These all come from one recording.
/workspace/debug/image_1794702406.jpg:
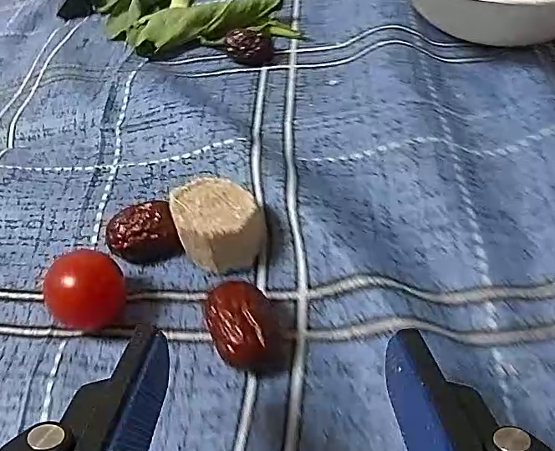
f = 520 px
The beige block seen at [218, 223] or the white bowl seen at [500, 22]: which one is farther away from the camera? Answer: the white bowl
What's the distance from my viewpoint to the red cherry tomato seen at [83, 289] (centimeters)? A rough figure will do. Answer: 16 cm
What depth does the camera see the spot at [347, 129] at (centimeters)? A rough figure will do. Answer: 22 cm
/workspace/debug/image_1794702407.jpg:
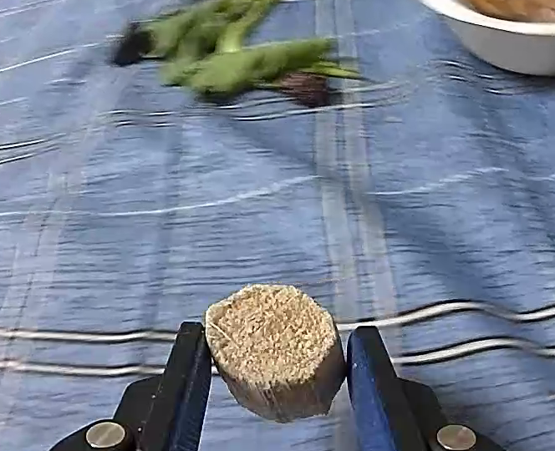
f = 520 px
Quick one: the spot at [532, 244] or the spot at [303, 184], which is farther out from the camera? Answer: the spot at [303, 184]
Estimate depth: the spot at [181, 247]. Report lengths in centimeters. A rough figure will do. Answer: 22 cm
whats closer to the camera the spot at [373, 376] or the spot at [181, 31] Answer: the spot at [373, 376]
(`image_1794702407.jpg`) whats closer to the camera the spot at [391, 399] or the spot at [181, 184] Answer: the spot at [391, 399]
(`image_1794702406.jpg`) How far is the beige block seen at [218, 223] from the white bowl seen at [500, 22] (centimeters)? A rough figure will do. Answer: 17 cm
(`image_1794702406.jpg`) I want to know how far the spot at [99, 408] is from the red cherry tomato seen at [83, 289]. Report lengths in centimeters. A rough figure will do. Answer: 8 cm
